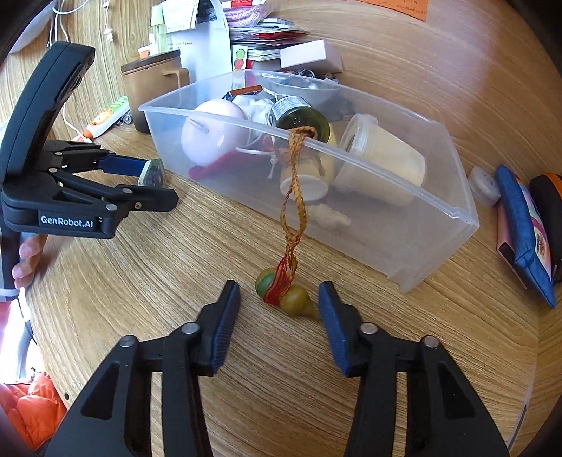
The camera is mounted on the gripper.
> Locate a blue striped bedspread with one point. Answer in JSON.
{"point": null}
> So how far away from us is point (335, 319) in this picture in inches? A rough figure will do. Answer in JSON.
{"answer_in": 3}
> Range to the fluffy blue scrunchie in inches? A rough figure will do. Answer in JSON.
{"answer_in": null}
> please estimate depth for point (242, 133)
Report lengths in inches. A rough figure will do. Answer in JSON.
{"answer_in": 4}
